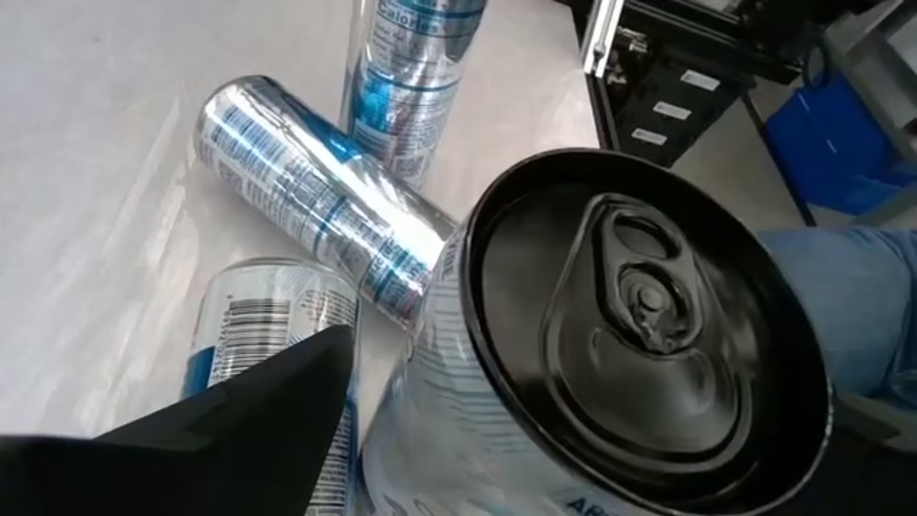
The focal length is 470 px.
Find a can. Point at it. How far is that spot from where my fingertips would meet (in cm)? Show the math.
Where the fingertips would meet: at (505, 344), depth ≈ 11.0 cm
Can: at (370, 228), depth ≈ 18.6 cm
Ahead = object depth - fingertip depth = 18.6 - 11.0 = 7.6 cm
Right of the fingertips ≈ -4.7 cm
Down from the fingertips ≈ -3.3 cm
Straight-line distance = sqrt(ahead^2 + right^2 + down^2) = sqrt(7.6^2 + (-4.7)^2 + (-3.3)^2) = 9.5 cm
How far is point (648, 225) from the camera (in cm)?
7.5
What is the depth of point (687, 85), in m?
0.520
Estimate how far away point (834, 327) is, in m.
0.451
